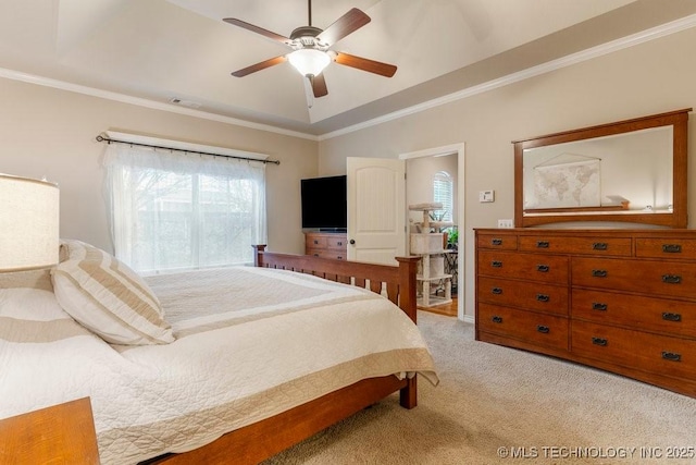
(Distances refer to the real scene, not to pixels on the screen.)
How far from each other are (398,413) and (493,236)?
186 centimetres

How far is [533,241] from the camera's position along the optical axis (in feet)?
9.49

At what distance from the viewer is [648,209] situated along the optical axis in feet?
8.58

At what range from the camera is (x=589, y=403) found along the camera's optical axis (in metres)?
2.12

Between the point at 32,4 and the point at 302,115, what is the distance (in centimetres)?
280

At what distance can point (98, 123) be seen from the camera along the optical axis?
12.0 ft

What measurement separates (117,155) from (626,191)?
4871 mm

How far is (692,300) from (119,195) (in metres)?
4.99

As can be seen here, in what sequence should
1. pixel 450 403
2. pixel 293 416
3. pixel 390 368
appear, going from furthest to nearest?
pixel 450 403, pixel 390 368, pixel 293 416

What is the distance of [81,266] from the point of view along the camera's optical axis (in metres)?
1.28

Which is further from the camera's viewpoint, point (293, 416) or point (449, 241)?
point (449, 241)

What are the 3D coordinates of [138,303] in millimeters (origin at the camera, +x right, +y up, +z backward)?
(-803, -271, -1301)

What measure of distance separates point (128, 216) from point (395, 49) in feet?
11.0

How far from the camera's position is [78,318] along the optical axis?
122cm

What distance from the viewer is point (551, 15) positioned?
2523 mm

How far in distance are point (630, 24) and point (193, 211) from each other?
458 centimetres

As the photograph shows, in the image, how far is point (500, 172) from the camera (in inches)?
139

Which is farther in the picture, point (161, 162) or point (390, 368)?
point (161, 162)

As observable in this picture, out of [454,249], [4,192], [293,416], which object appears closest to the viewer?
[4,192]

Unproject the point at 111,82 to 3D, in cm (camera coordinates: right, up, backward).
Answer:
(-240, 152, -344)

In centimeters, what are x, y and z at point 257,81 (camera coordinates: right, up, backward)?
(-108, 179, -403)

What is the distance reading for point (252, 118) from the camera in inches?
182

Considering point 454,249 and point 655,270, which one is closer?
point 655,270
